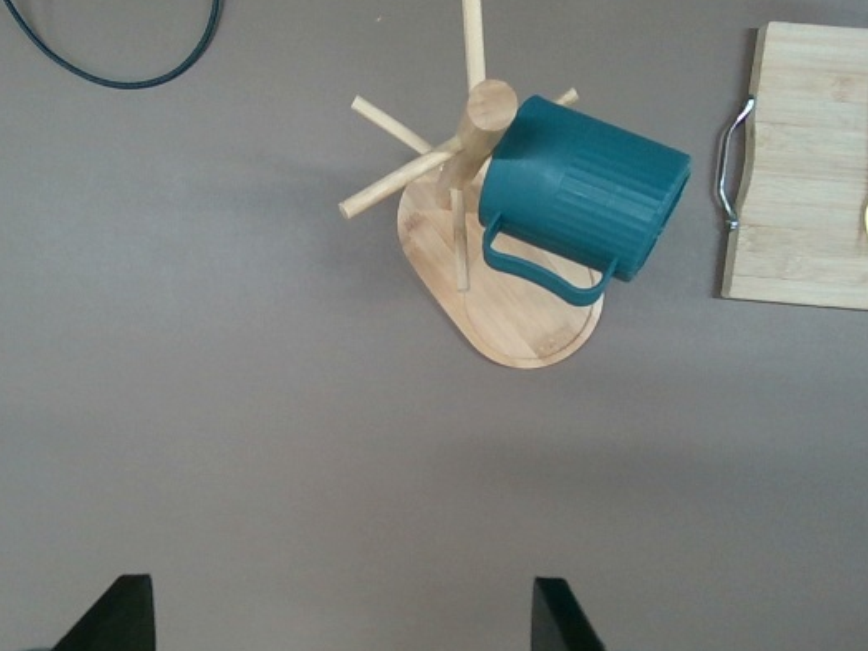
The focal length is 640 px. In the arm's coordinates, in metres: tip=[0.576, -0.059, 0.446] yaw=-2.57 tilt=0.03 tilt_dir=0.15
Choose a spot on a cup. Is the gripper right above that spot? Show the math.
Cup: pixel (585, 186)
Going straight down, the gripper lands at: (384, 401)
Error right in the image ≈ 0.114 m
Error up in the image ≈ 0.144 m
Image right, in the arm's axes = (cos(yaw), sin(yaw)) = (cos(-2.57), sin(-2.57)) = (-0.841, -0.541)
Image up, in the arm's axes = (-sin(yaw), cos(yaw)) = (0.541, -0.841)
Move = error right · image right + error up · image up = 0.114 · (-0.841, -0.541) + 0.144 · (0.541, -0.841) = (-0.018, -0.183) m
Goal = tip + move = (0.576, -0.059) + (-0.018, -0.183) = (0.558, -0.242) m
Distance to move = √((-0.018)² + (-0.183)²) = 0.184 m
Lined up (within 0.02 m)? 0.184 ≥ 0.02, so no
